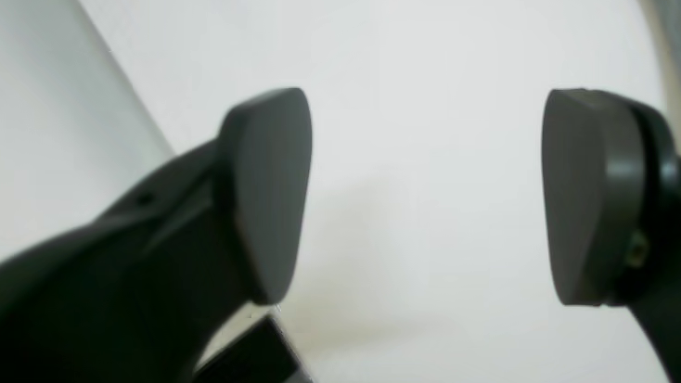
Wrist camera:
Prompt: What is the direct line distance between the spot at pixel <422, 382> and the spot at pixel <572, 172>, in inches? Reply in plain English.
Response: Straight-line distance, the spot at pixel <422, 382> to the spot at pixel <572, 172>: 12.1 inches.

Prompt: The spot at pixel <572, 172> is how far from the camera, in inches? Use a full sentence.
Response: In camera coordinates, the spot at pixel <572, 172> has a depth of 3.4 inches.

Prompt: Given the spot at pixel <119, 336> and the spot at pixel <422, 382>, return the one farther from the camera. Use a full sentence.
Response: Out of the spot at pixel <119, 336> and the spot at pixel <422, 382>, the one further from the camera is the spot at pixel <422, 382>.

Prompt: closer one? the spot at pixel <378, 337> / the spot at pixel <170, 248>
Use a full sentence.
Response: Of the spot at pixel <378, 337> and the spot at pixel <170, 248>, the camera is closer to the spot at pixel <170, 248>.

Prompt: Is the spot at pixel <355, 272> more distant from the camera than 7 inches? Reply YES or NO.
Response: YES

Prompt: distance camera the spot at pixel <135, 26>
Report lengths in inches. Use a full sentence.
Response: The camera sees the spot at pixel <135, 26> at a depth of 16.2 inches.

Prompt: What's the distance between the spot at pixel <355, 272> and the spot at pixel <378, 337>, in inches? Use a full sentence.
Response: A string stretched from the spot at pixel <355, 272> to the spot at pixel <378, 337> would measure 2.0 inches.

